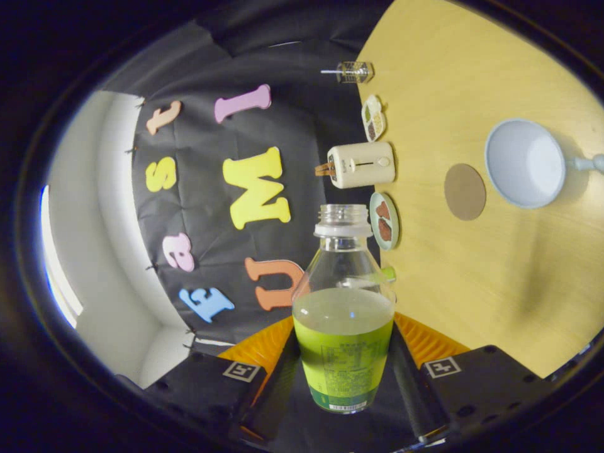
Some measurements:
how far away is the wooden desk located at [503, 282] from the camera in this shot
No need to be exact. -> 15 centimetres
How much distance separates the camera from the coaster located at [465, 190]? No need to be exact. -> 24 centimetres
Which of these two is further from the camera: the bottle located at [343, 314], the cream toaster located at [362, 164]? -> The cream toaster
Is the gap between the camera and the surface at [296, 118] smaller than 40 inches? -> Yes
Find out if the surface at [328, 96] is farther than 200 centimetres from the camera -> No
